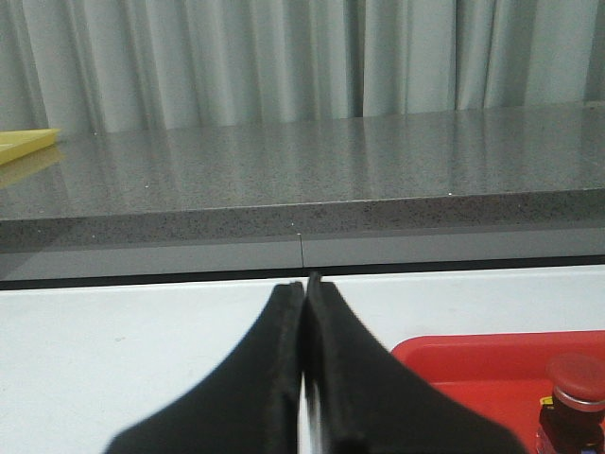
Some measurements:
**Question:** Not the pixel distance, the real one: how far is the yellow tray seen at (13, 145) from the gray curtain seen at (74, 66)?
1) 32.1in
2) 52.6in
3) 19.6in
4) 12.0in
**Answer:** 4

